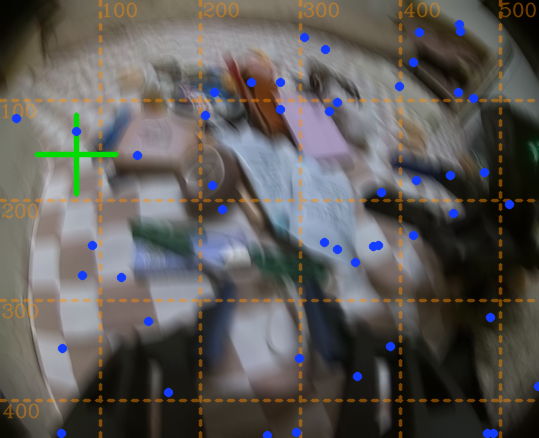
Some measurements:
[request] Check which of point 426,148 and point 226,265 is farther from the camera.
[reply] point 426,148
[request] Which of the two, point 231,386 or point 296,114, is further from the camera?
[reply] point 296,114
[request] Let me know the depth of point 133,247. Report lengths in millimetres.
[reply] 119
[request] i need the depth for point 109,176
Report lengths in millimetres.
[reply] 134
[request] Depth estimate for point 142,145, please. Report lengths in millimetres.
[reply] 138
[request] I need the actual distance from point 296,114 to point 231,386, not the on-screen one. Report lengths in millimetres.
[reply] 245
